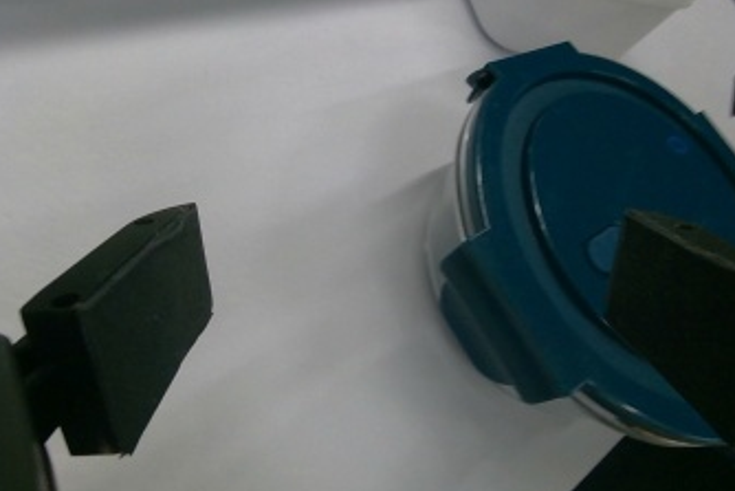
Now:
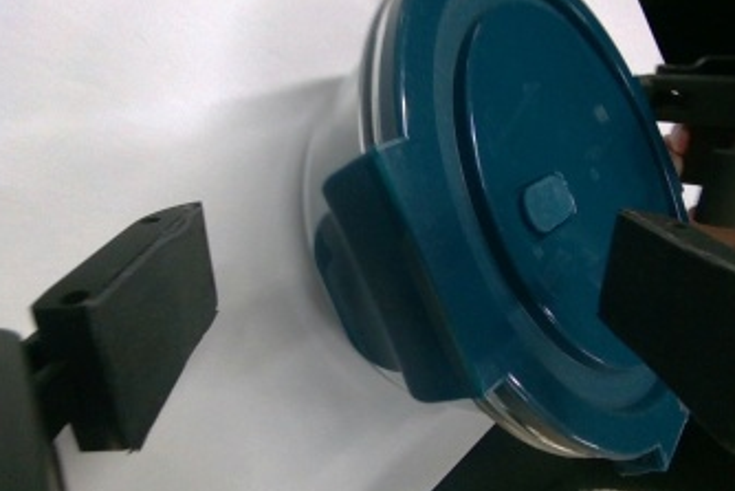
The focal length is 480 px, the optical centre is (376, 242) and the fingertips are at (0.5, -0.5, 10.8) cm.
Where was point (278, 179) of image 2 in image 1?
[408, 255]
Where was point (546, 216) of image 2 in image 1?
[609, 259]
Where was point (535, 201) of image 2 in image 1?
[599, 249]
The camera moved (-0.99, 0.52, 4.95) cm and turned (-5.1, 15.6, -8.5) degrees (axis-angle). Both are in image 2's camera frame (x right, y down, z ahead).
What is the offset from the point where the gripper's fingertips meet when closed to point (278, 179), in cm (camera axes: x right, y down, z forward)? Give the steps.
Match in image 1: (408, 255)
Lens distortion: small
Without the rotation = (408, 255) rotated by (5.1, -15.6, 8.5) degrees = (277, 207)
Parallax in y = 207 − 179 = 28 px
Pixels from centre = 207 − 242 = -35 px
Depth = (focal length × move down − pixels from centre × move ahead) / parallax = (480 × 0.52 − (-35) × 4.95) / 28 = (249.6 − (-173.25)) / 28 = 422.85 / 28 = 15.1 cm
Right of the camera = (x − centre x) × depth / focal length = (278 − 376) × 15.1 / 480 = -3.1 cm
Down from the camera = (y − centre y) × depth / focal length = (179 − 242) × 15.1 / 480 = -2.0 cm
Offset = (right, down, depth) − fingertips = (-3.1, -2.0, 15.1) − (0.5, -0.5, 10.8) = (-3.6, -1.5, 4.3) cm
Would the fingertips close on that exact spot? no
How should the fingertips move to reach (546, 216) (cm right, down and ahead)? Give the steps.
Match in image 1: (609, 259)
Lens distortion: small
Without the rotation = (609, 259) rotated by (5.1, -15.6, 8.5) degrees = (462, 239)
Parallax in x = 462 − 546 = -84 px
Pixels from centre = 462 − 376 = 86 px
Depth = (focal length × move right − pixels from centre × move ahead) / parallax = (480 × (-0.99) − 86 × 4.95) / (-84) = (-475.2 − 425.7) / (-84) = -900.9 / (-84) = 10.7 cm
Right of the camera = (x − centre x) × depth / focal length = (546 − 376) × 10.7 / 480 = 3.8 cm
Down from the camera = (y − centre y) × depth / focal length = (216 − 242) × 10.7 / 480 = -0.6 cm
Offset = (right, down, depth) − fingertips = (3.8, -0.6, 10.7) − (0.5, -0.5, 10.8) = (3.3, -0.1, -0.1) cm
Would the fingertips close on that exact spot? maybe
